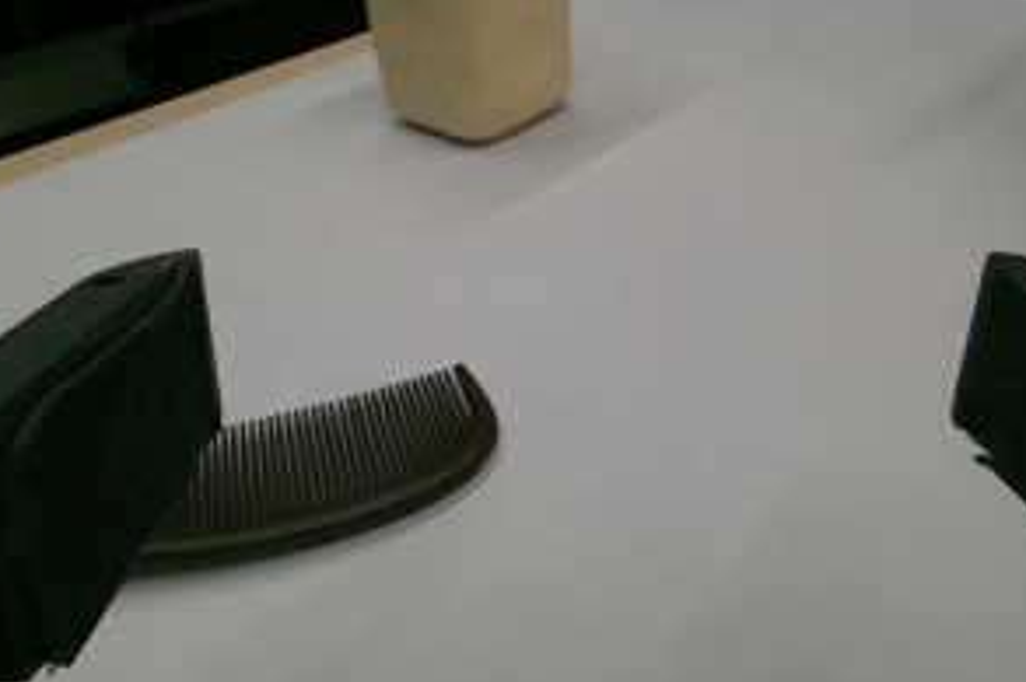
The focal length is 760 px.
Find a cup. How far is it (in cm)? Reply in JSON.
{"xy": [467, 5], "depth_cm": 33.7}
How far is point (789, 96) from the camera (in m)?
0.41
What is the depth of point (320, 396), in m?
0.24
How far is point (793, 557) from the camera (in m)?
0.18
